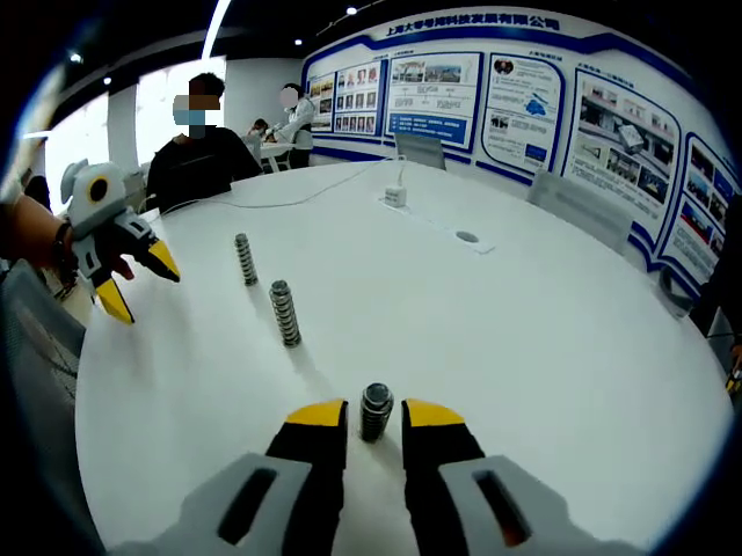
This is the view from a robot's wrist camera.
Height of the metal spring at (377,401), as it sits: 5.7 cm
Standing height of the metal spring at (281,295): 5.7 cm
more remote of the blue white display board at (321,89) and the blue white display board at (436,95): the blue white display board at (321,89)
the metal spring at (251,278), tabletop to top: 5.5 cm
